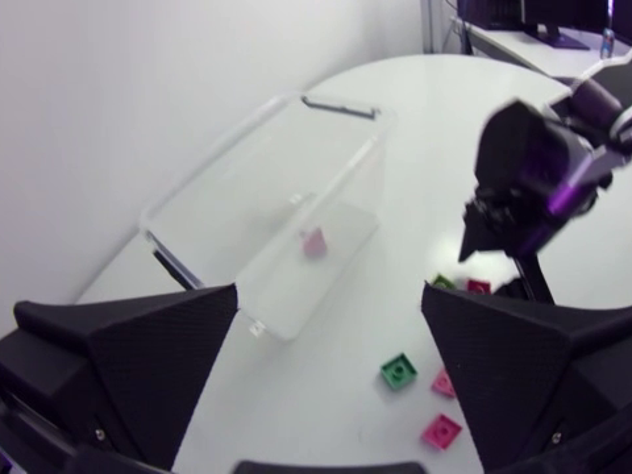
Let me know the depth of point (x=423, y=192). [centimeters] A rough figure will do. about 46 cm
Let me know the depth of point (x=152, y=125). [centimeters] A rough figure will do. about 51 cm
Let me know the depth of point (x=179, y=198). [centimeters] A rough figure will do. about 33 cm
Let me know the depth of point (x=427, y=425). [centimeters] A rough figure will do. about 26 cm
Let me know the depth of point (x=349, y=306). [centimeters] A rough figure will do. about 38 cm
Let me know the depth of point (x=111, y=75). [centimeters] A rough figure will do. about 39 cm
